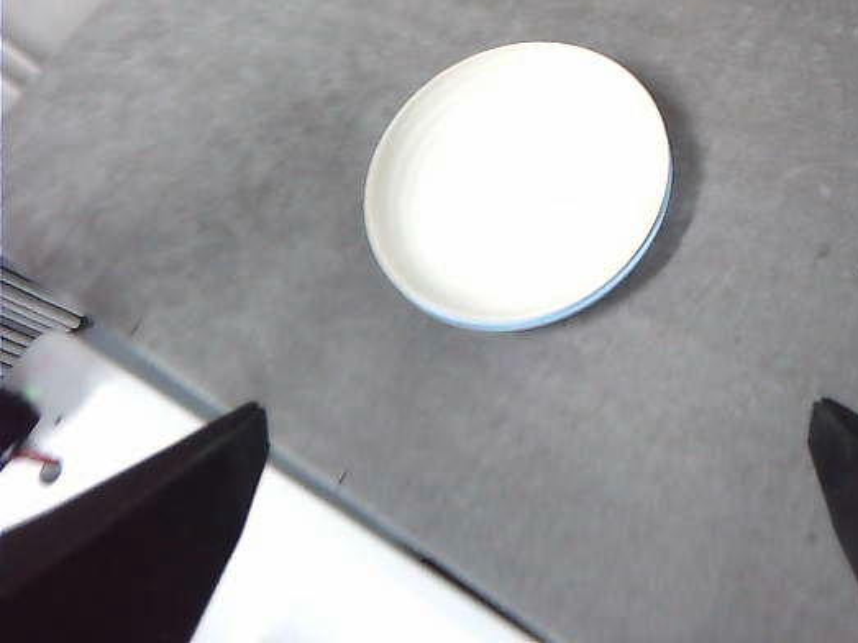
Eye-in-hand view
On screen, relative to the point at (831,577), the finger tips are higher.
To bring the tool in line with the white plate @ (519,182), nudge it left.
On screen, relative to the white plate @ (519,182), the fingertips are lower.
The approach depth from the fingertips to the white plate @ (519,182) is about 370 millimetres.
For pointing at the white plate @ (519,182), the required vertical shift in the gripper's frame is down.
